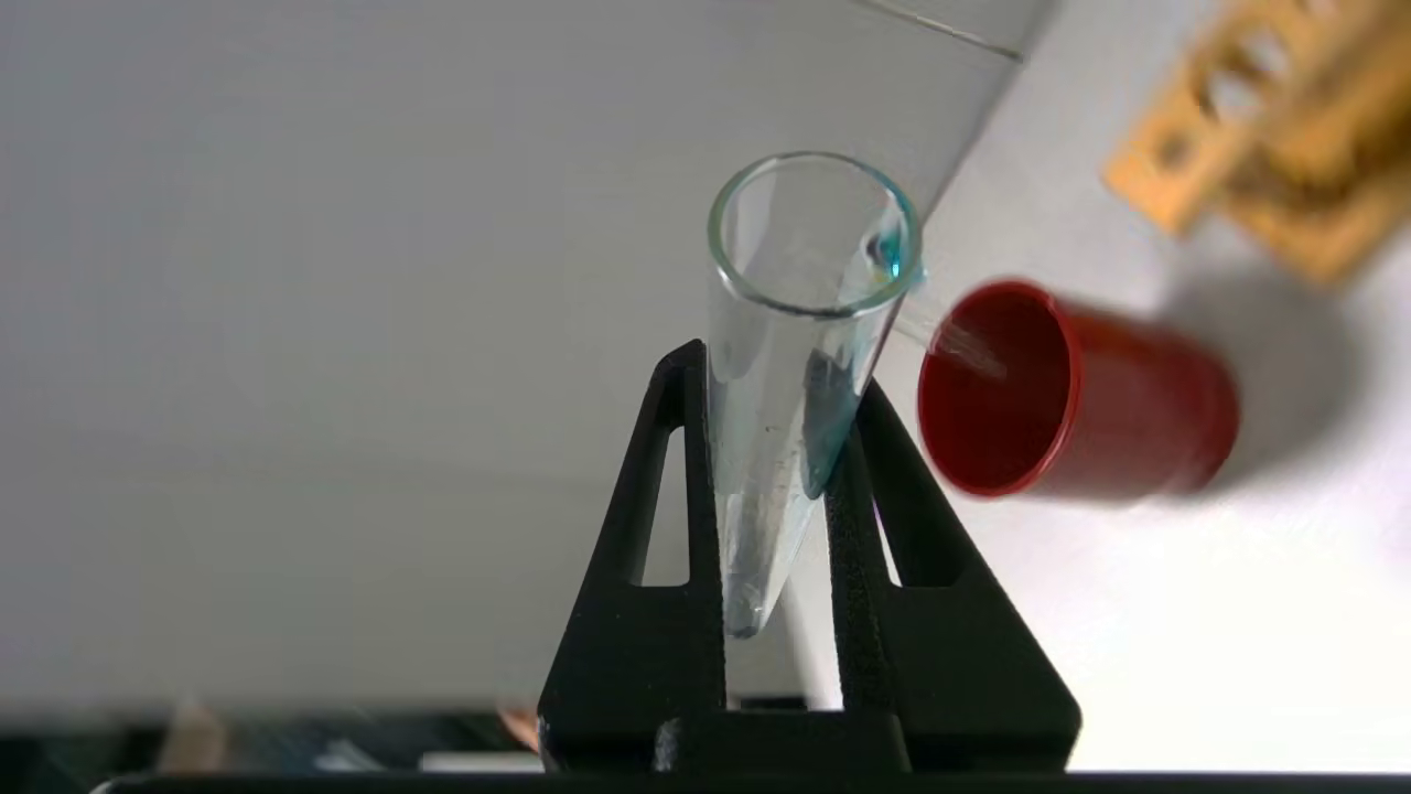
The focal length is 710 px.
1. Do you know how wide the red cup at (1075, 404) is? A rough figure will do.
about 7cm
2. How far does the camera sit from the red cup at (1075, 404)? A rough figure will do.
about 23cm
